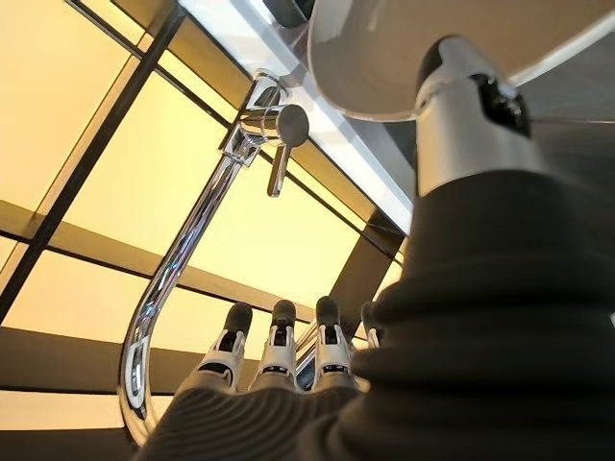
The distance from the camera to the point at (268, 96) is 341 mm.
